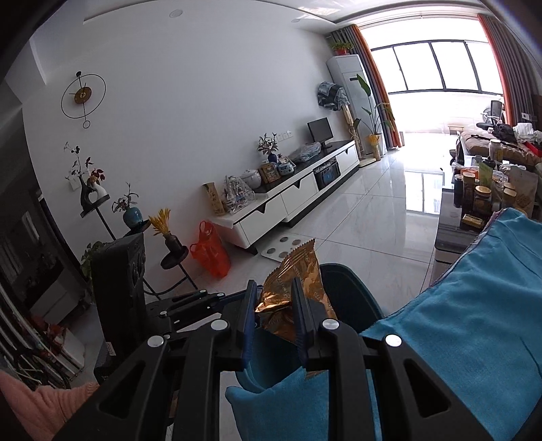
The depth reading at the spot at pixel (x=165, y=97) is 128cm.
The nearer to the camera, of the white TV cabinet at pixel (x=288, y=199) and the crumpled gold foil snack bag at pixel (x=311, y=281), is the crumpled gold foil snack bag.
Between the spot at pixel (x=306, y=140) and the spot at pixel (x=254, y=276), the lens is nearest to the spot at pixel (x=254, y=276).
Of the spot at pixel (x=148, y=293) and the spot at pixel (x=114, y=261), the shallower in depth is the spot at pixel (x=114, y=261).
